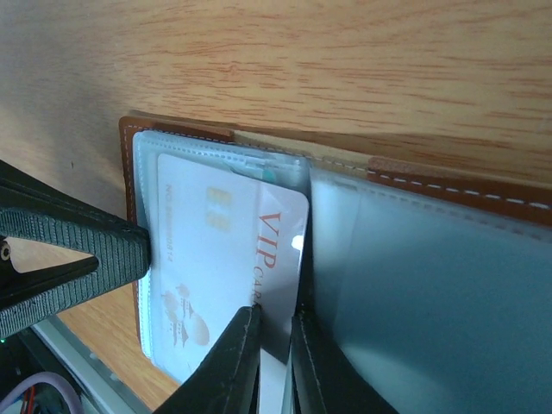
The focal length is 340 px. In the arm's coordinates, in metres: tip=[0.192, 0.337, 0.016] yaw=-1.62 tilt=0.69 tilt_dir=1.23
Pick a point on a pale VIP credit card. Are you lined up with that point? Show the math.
Pale VIP credit card: at (233, 228)
Spot straight below the gripper: (275, 324)
Error right in the picture ≈ -0.011 m
Error up in the picture ≈ 0.027 m
Picture right, in the arm's axes = (cos(yaw), sin(yaw)) = (cos(-1.62), sin(-1.62)) = (-0.049, -0.999)
Picture up, in the arm's axes = (-sin(yaw), cos(yaw)) = (0.999, -0.049)
Move = error right × picture right + error up × picture up = -0.011 × (-0.049, -0.999) + 0.027 × (0.999, -0.049) = (0.028, 0.010) m
Target = tip + move = (0.192, 0.337) + (0.028, 0.010) = (0.220, 0.347) m
Distance to move = √(0.028² + 0.010²) = 0.030 m
Lined up (within 0.02 m)? 0.030 ≥ 0.02, so no
